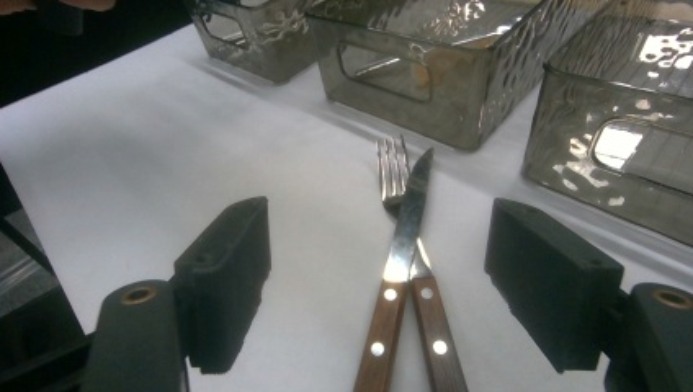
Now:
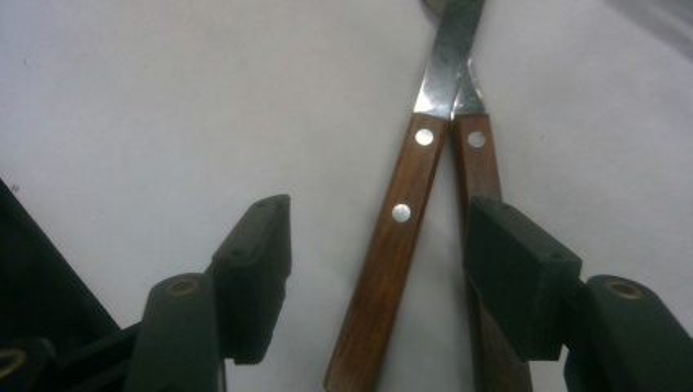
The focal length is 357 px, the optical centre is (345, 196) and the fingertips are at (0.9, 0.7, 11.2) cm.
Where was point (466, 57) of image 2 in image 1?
[416, 242]
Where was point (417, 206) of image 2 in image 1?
[389, 343]
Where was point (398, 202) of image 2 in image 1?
[375, 341]
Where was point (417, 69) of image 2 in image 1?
[385, 251]
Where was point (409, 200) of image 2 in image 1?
[382, 338]
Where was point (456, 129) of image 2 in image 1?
[413, 288]
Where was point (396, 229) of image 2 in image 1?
[374, 361]
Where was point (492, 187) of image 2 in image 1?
[442, 325]
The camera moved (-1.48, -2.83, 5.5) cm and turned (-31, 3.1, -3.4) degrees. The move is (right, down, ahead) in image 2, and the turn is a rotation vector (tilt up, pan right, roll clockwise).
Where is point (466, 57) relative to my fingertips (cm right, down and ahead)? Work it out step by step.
Match in image 1: (416, 242)
Lens distortion: small
Corrected for the turn = (416, 242) rotated by (31, -3.1, 3.4) degrees = (404, 44)
Parallax in x = 404 - 466 = -62 px
Pixels from centre = 404 - 345 = 59 px
Depth = (focal length × move right - pixels from centre × move ahead) / parallax = (357 × (-1.48) - 59 × 5.5) / (-62) = (-528.36 - 324.5) / (-62) = -852.86 / (-62) = 13.8 cm
Right of the camera = (x - centre x) × depth / focal length = (466 - 345) × 13.8 / 357 = 4.7 cm
Down from the camera = (y - centre y) × depth / focal length = (57 - 196) × 13.8 / 357 = -5.4 cm
Offset = (right, down, depth) - fingertips = (4.7, -5.4, 13.8) - (0.9, 0.7, 11.2) = (3.8, -6.1, 2.6) cm
Between the fingers? no
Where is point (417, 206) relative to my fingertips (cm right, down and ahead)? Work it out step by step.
Match in image 1: (389, 343)
Lens distortion: small
Corrected for the turn = (389, 343) rotated by (31, -3.1, 3.4) degrees = (364, 143)
Parallax in y = 143 - 206 = -63 px
Pixels from centre = 143 - 196 = -53 px
Depth = (focal length × move down - pixels from centre × move ahead) / parallax = (357 × (-2.83) - (-53) × 5.5) / (-63) = (-1010.31 - (-291.5)) / (-63) = -718.81 / (-63) = 11.4 cm
Right of the camera = (x - centre x) × depth / focal length = (417 - 345) × 11.4 / 357 = 2.3 cm
Down from the camera = (y - centre y) × depth / focal length = (206 - 196) × 11.4 / 357 = 0.3 cm
Offset = (right, down, depth) - fingertips = (2.3, 0.3, 11.4) - (0.9, 0.7, 11.2) = (1.4, -0.4, 0.2) cm
Between the fingers? yes
